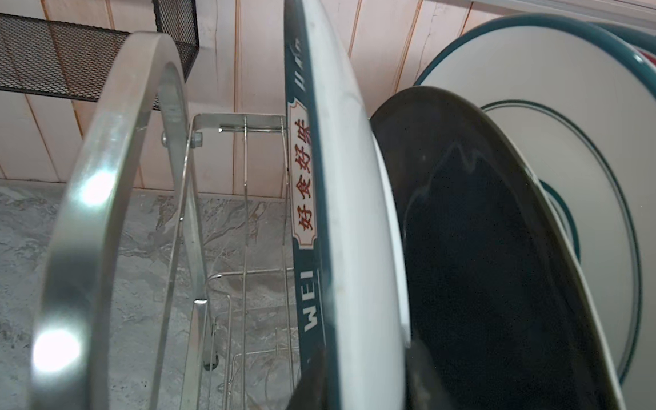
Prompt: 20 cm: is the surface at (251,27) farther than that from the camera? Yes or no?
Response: Yes.

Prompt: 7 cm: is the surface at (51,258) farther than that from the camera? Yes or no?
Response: Yes.

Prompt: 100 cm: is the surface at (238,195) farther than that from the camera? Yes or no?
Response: No.

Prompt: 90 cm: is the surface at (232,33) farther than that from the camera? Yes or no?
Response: No.

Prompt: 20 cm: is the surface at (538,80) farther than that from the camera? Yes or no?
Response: No.

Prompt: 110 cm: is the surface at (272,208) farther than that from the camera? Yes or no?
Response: No.

